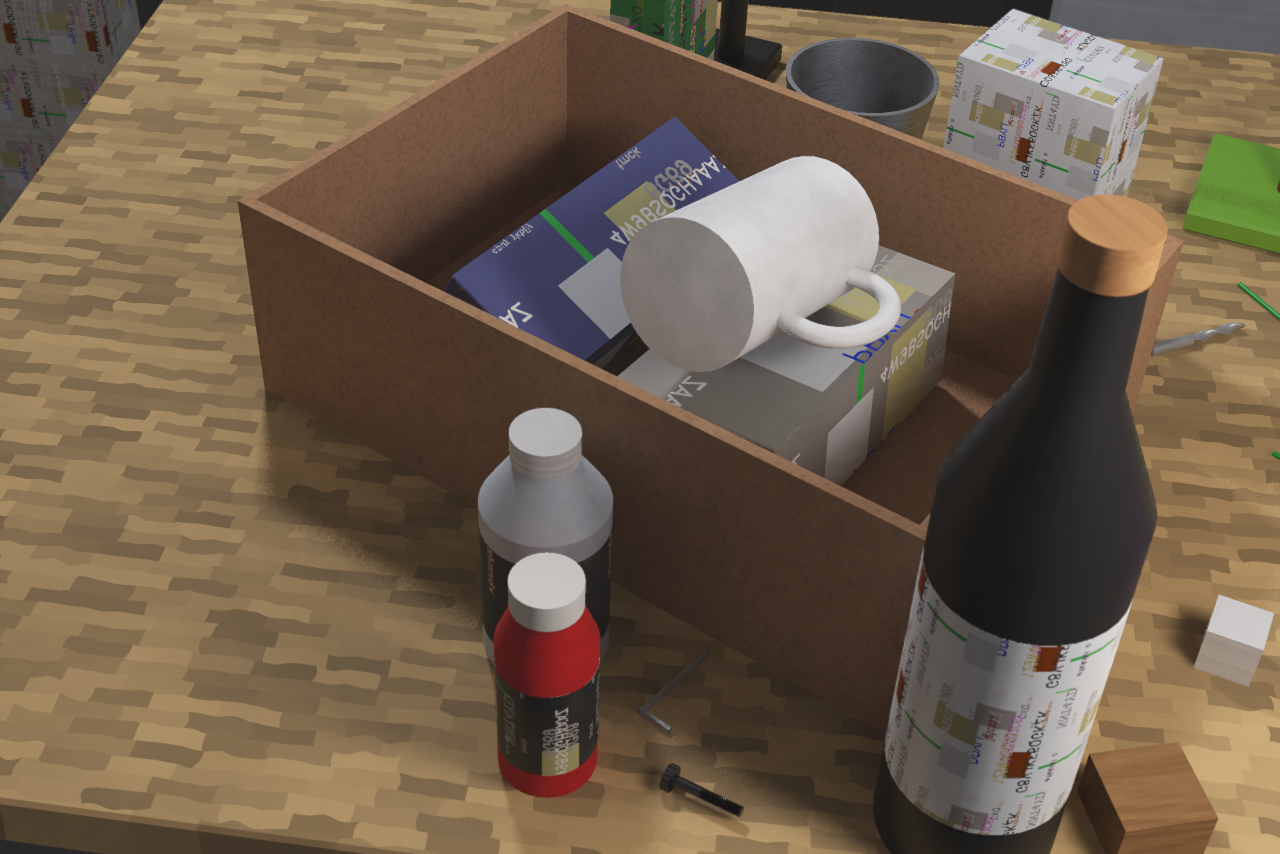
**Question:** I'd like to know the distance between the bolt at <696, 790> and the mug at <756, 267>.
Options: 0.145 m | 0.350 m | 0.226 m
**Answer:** 0.226 m

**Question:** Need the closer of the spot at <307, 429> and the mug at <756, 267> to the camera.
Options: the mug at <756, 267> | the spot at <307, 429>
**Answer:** the mug at <756, 267>

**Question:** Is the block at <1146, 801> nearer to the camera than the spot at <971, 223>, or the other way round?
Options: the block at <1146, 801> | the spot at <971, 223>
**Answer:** the block at <1146, 801>

